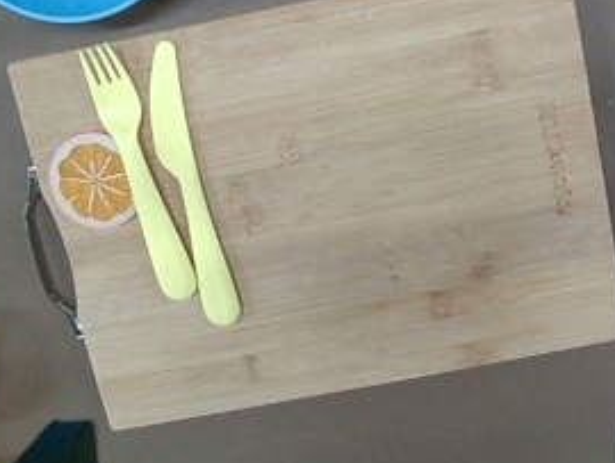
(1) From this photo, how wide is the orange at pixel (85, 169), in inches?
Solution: about 1.8 inches
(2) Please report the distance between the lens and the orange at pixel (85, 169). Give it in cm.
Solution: about 51.7 centimetres
